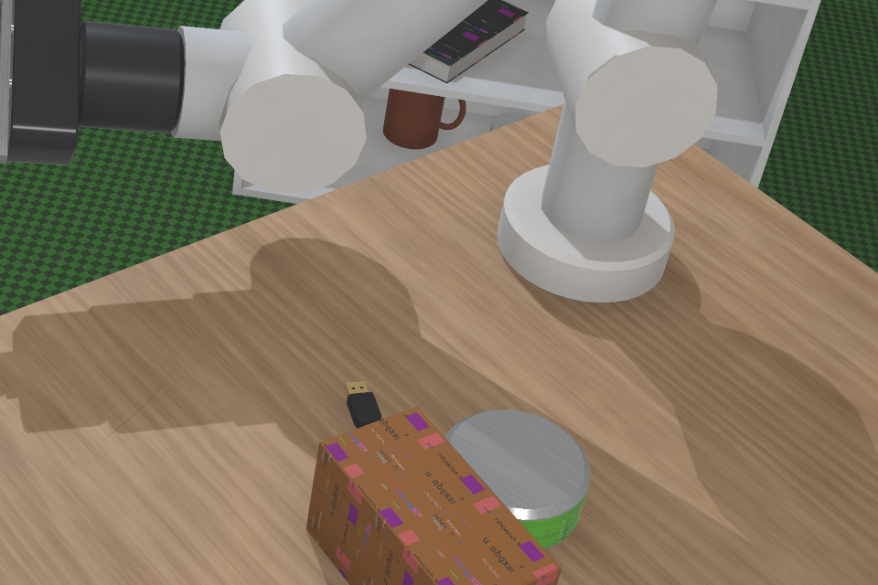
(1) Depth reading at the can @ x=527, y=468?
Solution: 0.945 m
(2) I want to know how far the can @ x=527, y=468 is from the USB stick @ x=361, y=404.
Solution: 0.114 m
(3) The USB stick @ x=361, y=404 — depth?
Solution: 1.002 m
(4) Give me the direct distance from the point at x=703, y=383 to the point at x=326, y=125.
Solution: 0.287 m
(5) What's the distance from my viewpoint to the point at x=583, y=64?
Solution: 1.026 m
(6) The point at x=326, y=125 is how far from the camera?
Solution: 1.032 m
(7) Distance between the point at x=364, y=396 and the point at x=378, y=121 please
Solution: 1.782 m
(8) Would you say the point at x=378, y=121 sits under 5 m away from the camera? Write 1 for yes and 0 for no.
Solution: 1
